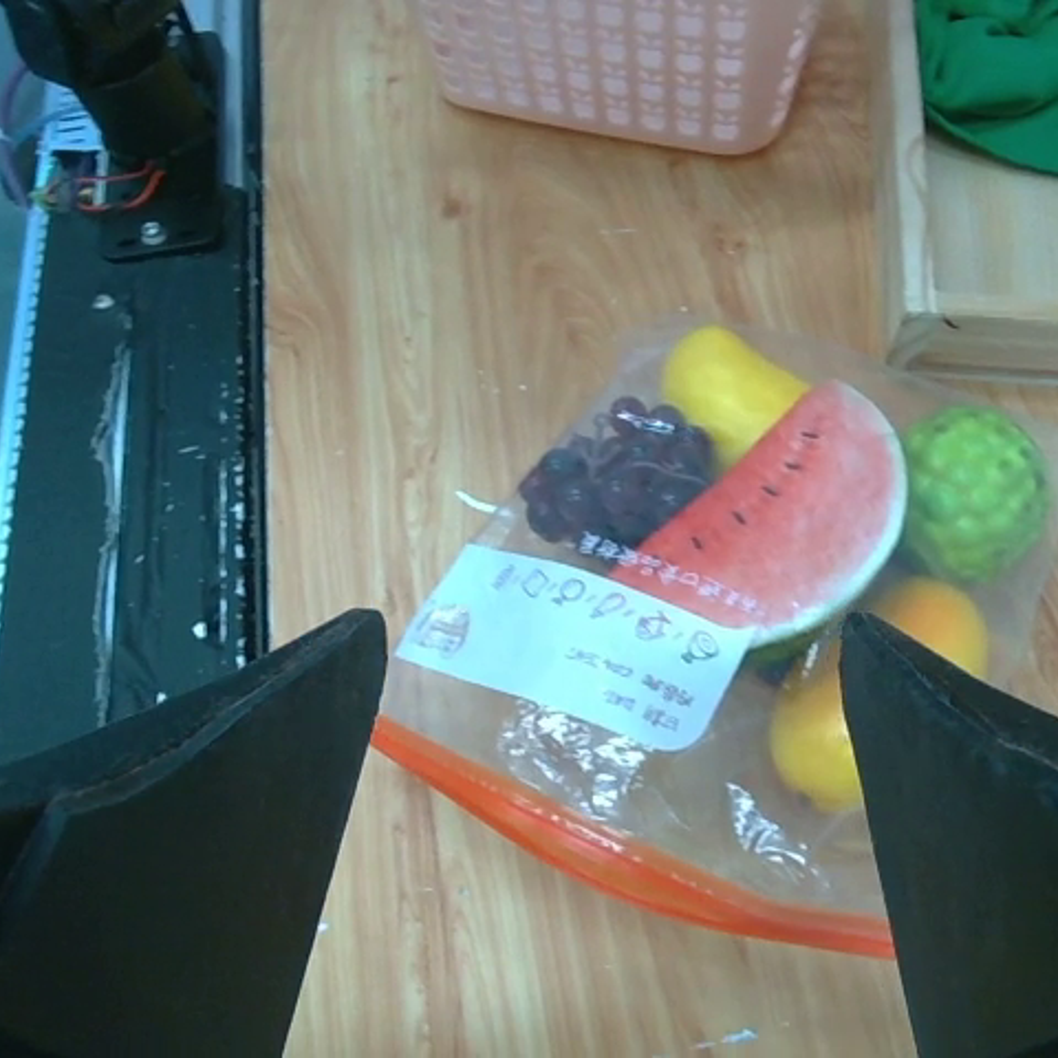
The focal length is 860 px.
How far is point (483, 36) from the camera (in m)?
0.497
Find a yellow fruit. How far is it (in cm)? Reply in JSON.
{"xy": [719, 380], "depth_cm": 39.8}
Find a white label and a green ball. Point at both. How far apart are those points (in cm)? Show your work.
White label: pixel (536, 629), depth: about 31.6 cm
Green ball: pixel (977, 472), depth: about 35.6 cm
Gap across the image: about 18.8 cm
Depth gap = 35.6 - 31.6 = 4.0 cm
Total distance = sqrt(gap across the image^2 + depth gap^2) = sqrt(18.8^2 + 4.0^2) = 19.2 cm
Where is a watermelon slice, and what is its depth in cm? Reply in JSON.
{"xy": [772, 552], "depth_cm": 32.8}
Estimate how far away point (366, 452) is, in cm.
45.3
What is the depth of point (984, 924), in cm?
8.8
